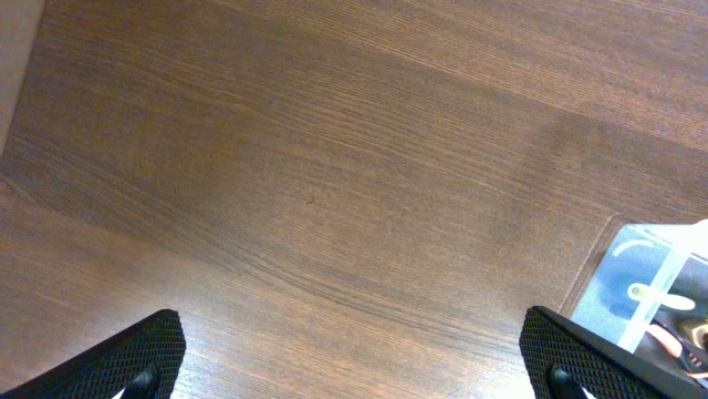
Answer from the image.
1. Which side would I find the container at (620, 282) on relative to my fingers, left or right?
right
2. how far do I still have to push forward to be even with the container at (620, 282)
8.7 in
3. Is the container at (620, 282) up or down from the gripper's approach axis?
down
